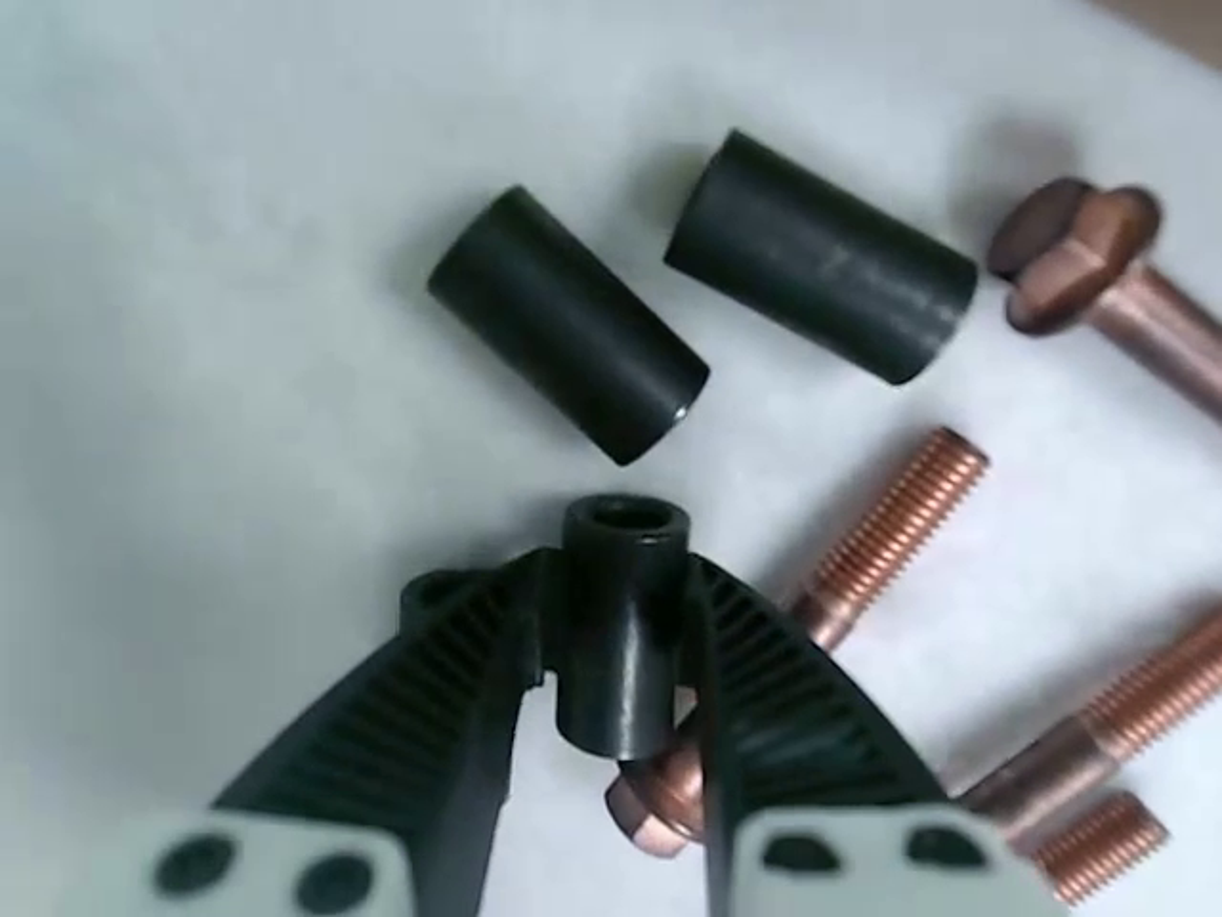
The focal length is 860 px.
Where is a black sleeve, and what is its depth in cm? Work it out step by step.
Pixel: (625, 545)
Edge pixels: (614, 759), (628, 495)
Size in pixels = sqrt((628 - 614)^2 + (759 - 495)^2) = 264 px
True size: about 3.5 cm
Depth = focal length * true size / size in pixels = 860 * 3.5 / 264 = 11.4 cm
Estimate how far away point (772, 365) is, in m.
0.111
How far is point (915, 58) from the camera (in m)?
0.099
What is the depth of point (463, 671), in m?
0.100
